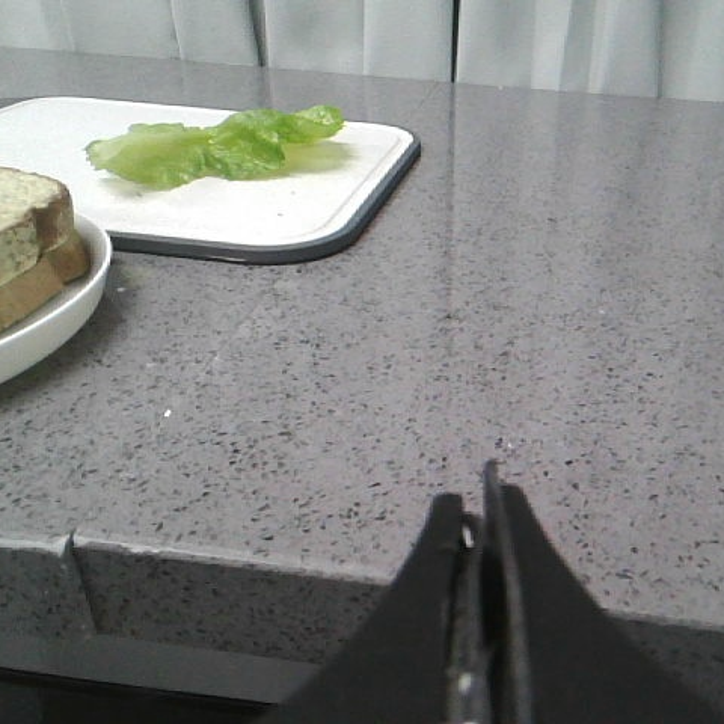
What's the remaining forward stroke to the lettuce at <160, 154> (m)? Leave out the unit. 0.334
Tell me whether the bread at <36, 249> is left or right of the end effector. left
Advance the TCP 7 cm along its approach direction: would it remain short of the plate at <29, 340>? yes
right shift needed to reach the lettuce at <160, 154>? no
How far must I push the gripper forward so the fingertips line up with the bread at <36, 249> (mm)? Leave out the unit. 185
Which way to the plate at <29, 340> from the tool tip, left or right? left
